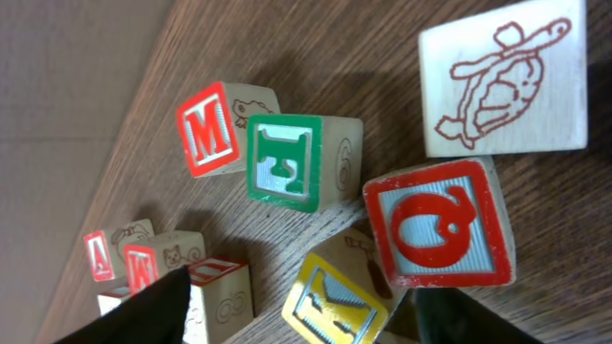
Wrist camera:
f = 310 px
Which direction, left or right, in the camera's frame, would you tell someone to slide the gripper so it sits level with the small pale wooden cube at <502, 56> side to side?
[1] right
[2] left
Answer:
1
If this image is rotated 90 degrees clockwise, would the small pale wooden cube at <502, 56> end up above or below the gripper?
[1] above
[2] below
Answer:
2
